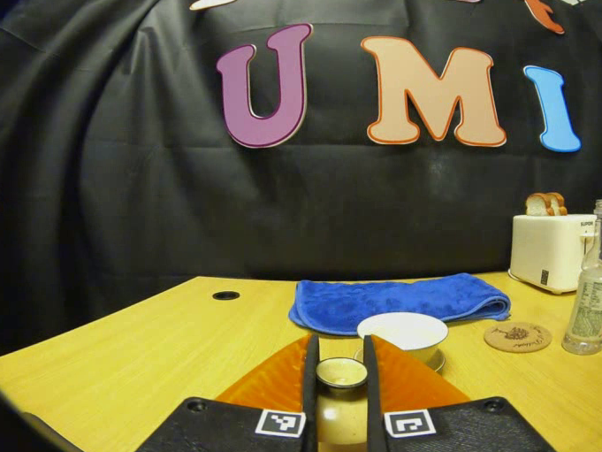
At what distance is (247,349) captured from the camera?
30.7 centimetres

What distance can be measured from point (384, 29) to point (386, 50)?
9.6cm

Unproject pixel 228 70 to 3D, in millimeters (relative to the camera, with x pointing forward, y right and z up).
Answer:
(592, -196, 433)

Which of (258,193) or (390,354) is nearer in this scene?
(390,354)

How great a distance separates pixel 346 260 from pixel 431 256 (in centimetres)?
19.4

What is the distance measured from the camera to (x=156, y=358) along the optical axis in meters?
0.260

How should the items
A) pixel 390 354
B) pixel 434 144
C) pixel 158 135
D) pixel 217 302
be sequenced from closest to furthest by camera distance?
pixel 390 354
pixel 217 302
pixel 434 144
pixel 158 135

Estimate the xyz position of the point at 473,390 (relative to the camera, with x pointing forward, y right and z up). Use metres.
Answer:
(0.177, 0.145, -0.171)

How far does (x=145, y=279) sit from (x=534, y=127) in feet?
3.538

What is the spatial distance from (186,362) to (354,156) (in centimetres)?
51.9

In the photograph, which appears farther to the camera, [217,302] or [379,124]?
[379,124]

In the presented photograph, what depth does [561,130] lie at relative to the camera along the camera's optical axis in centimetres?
47.4

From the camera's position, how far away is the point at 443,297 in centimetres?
37.7

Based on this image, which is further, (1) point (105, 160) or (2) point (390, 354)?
(1) point (105, 160)

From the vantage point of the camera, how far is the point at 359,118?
1.839 feet

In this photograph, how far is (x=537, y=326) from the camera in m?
0.254

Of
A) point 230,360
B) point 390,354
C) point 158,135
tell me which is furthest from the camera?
point 158,135

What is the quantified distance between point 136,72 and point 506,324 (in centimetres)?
101.6

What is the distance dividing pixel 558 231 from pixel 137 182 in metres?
0.900

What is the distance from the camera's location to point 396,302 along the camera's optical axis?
1.239ft

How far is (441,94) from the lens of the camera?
20.48 inches

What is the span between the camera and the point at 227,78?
59.5cm

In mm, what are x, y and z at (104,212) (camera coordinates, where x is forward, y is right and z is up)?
(574, -487, 30)
